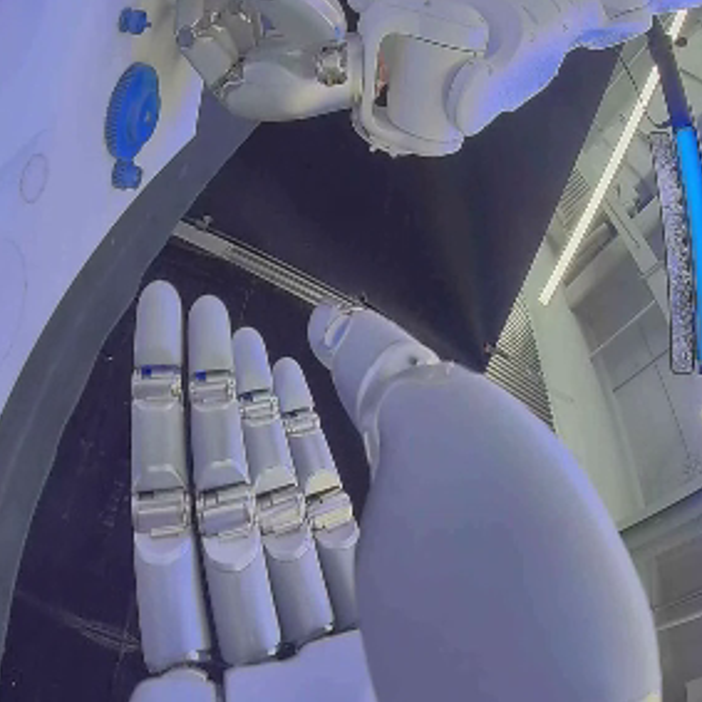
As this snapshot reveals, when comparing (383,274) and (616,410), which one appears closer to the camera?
(383,274)

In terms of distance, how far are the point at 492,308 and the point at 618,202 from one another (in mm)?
1969

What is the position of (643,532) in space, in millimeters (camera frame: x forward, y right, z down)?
(1314, 1682, 774)

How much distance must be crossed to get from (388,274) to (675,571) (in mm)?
2329

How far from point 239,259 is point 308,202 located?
0.265 metres

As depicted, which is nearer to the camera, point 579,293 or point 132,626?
point 132,626

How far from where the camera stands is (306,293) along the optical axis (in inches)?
45.23

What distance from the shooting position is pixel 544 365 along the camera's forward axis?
1.873 metres

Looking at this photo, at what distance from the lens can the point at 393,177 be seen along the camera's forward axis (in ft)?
3.357

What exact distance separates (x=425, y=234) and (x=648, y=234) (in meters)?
2.313

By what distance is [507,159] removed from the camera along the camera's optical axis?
0.990m

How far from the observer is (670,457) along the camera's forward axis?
1.565 metres

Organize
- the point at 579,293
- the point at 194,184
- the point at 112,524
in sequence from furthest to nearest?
the point at 579,293
the point at 112,524
the point at 194,184

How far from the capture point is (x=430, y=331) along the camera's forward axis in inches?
51.72

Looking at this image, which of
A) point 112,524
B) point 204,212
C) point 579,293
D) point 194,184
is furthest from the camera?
point 579,293

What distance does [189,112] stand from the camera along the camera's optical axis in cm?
33.6

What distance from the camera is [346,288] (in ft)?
3.949

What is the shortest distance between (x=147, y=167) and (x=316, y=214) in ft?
2.664

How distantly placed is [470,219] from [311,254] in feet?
1.800

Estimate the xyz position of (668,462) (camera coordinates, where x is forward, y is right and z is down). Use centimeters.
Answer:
(157.2, 217.7, 52.1)

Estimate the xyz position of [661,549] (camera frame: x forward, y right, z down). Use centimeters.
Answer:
(126.3, 183.0, 87.0)

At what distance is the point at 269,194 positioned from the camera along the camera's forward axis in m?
1.027
